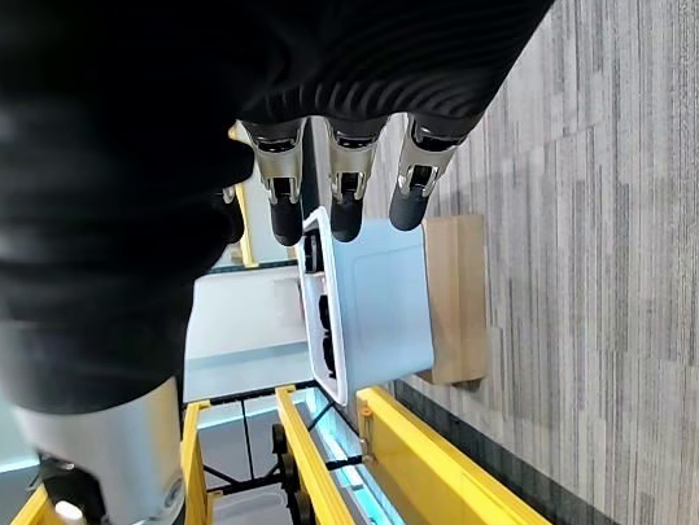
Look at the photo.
What's the depth to the point at 335,249? Round it.
35 inches
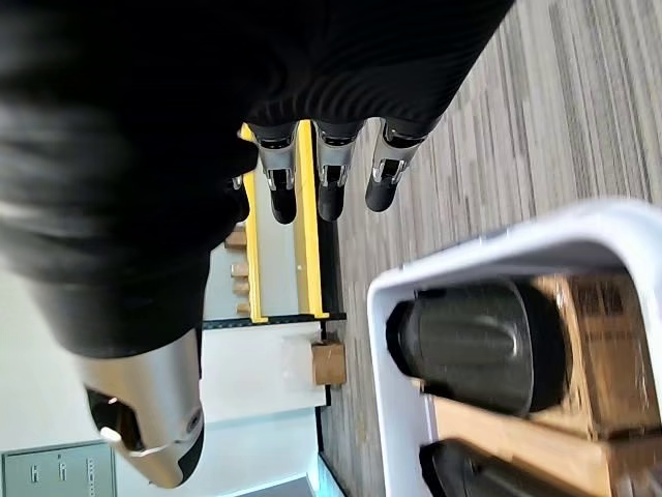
What's the depth to the point at 439,227? Round it.
37 inches
